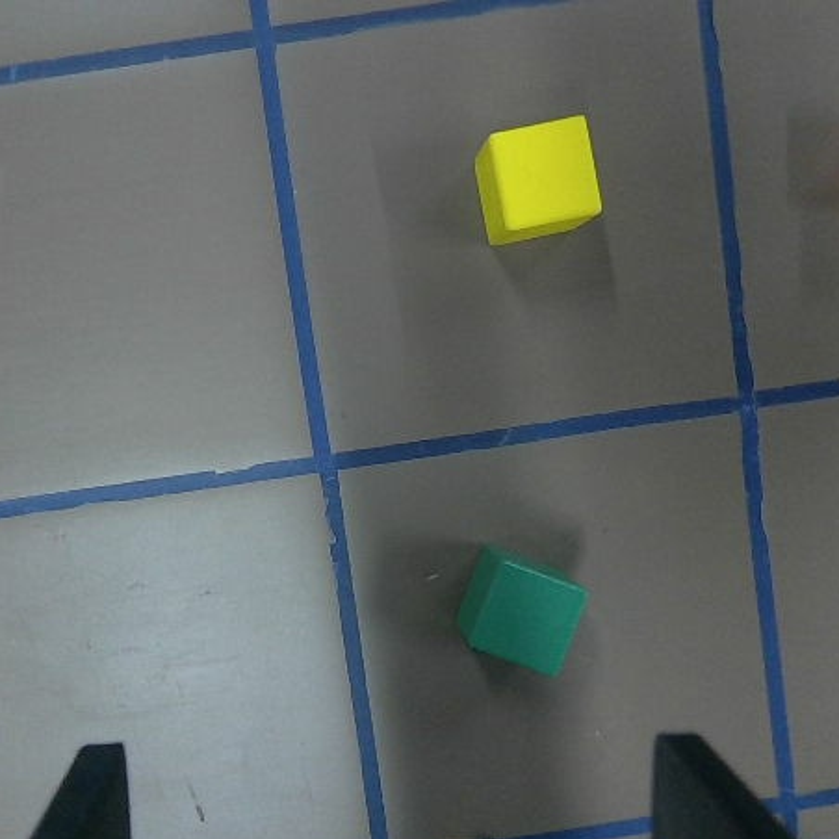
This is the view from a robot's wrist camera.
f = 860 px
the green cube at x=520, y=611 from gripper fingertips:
30.2 centimeters
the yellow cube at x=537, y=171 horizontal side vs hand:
Right
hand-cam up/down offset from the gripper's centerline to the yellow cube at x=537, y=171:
Up by 16.7 centimeters
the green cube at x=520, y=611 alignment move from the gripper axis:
Right by 9.3 centimeters, down by 5.7 centimeters
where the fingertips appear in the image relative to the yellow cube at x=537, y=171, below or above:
Below
